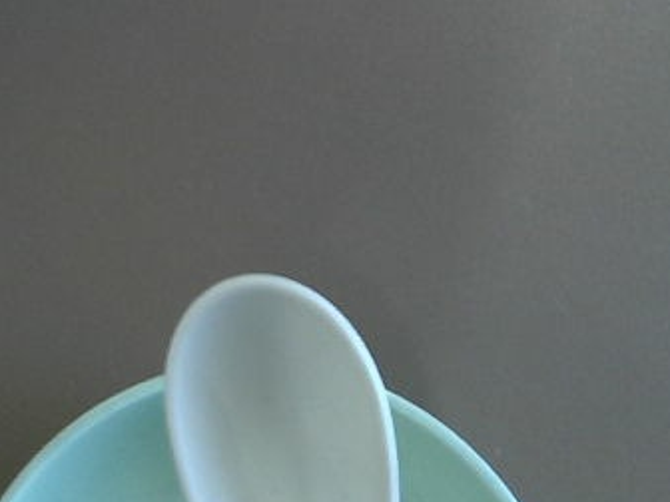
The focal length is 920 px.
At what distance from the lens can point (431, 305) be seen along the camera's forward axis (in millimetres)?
259

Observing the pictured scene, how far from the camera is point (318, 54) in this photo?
0.263 meters

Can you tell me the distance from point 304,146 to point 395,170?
0.026 meters

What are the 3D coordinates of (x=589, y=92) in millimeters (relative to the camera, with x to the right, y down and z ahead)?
(70, -44, 267)

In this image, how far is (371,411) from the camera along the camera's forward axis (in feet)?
0.635

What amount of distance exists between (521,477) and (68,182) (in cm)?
14.8

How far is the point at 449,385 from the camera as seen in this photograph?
0.844ft

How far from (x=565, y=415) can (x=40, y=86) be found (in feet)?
0.564

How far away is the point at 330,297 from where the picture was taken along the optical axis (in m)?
0.257

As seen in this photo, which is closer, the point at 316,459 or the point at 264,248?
the point at 316,459

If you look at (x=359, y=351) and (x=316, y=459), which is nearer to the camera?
(x=316, y=459)

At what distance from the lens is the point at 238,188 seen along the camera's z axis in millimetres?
258

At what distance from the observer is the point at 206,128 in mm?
259

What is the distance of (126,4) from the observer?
26.1 centimetres

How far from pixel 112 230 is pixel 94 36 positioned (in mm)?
57

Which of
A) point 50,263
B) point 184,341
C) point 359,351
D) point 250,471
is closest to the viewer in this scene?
point 250,471

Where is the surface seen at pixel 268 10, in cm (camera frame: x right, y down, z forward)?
(-1.9, -6.9, 26.3)

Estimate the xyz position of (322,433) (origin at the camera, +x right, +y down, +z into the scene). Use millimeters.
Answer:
(-3, 36, 181)

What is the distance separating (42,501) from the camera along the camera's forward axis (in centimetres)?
20.2

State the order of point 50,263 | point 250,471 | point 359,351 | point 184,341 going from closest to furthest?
1. point 250,471
2. point 184,341
3. point 359,351
4. point 50,263

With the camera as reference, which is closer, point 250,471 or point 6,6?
point 250,471

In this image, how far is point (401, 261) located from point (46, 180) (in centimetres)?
10.2

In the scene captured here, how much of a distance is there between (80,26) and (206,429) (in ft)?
0.458
